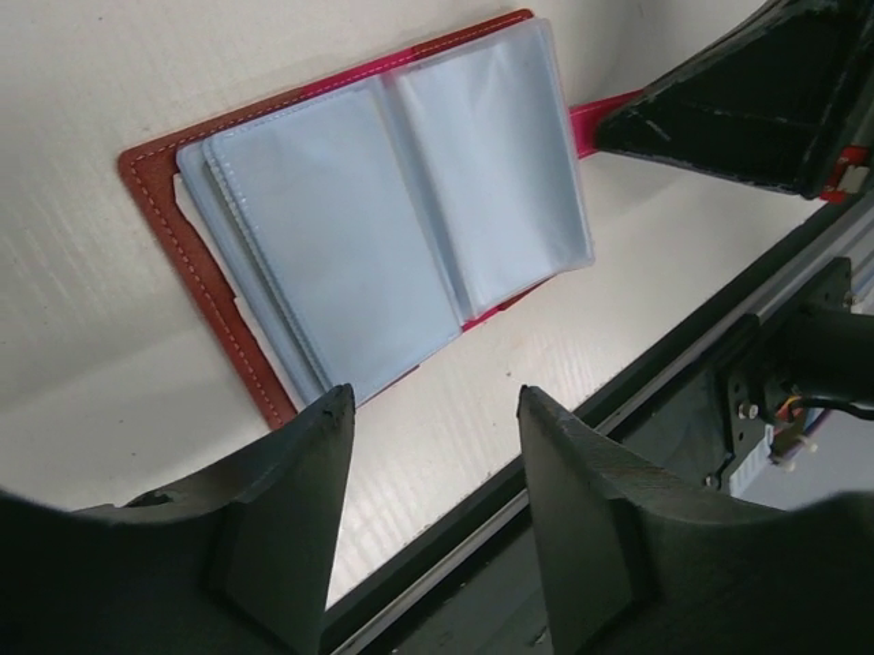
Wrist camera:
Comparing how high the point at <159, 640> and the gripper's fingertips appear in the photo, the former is lower.
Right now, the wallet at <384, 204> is 68 millimeters from the gripper tips.
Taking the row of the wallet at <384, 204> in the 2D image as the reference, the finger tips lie below it.
